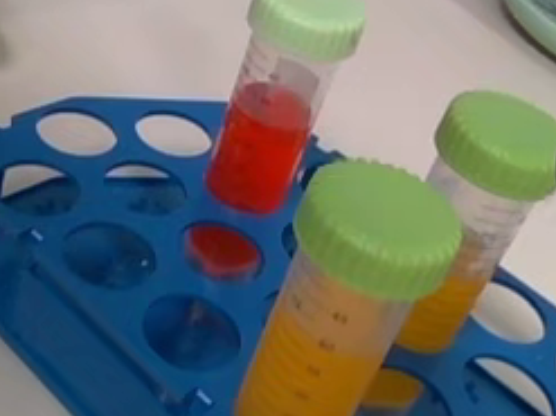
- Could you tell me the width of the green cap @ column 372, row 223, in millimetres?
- 31 mm.
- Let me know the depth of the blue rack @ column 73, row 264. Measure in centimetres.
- 26.7 cm.
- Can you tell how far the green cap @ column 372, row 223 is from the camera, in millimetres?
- 182 mm.
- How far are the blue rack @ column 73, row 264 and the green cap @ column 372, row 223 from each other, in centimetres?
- 11.3 cm.
